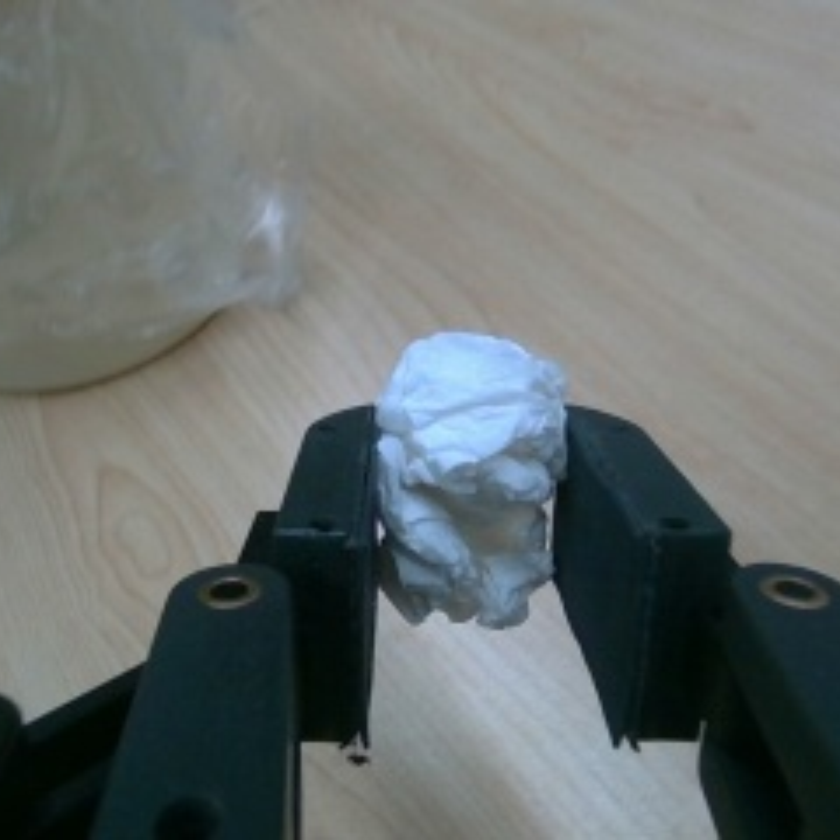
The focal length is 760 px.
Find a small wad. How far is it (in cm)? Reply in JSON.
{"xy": [470, 477], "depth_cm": 9.0}
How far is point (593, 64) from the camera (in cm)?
35.5
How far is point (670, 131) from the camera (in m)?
0.31
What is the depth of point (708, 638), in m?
0.08
